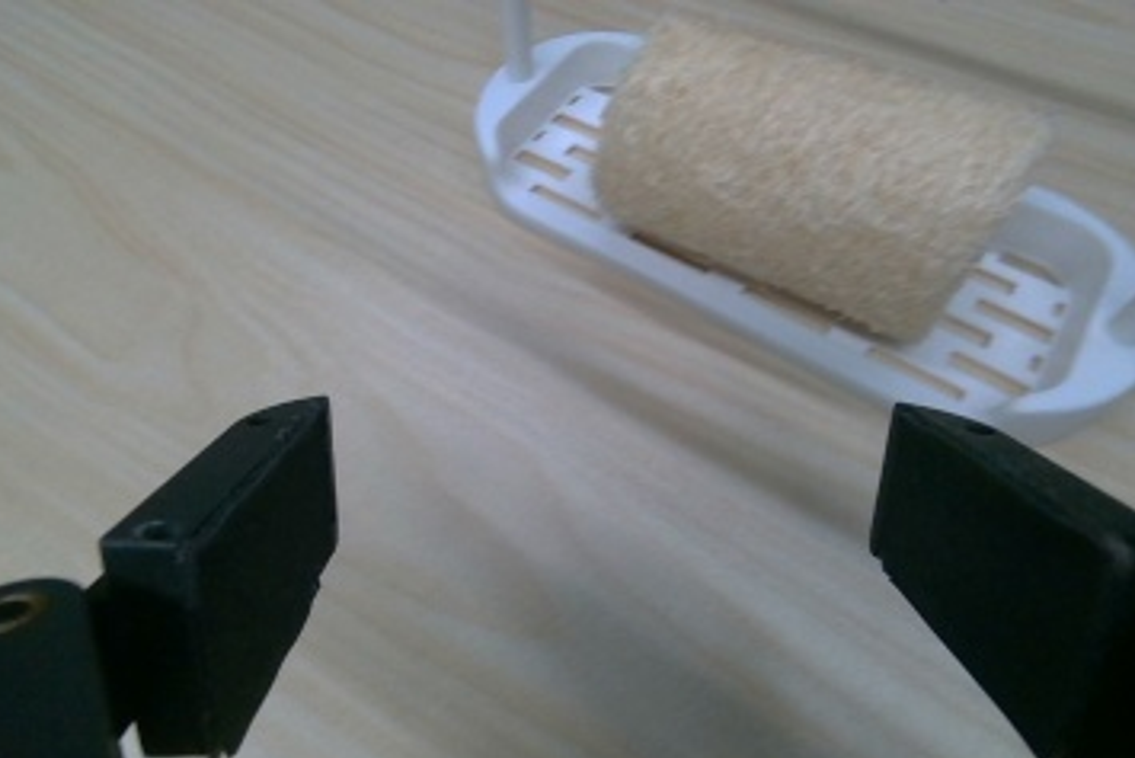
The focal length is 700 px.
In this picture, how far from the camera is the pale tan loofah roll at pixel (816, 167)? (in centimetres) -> 13.4 centimetres
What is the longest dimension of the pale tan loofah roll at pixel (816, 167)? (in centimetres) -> 7.7 centimetres
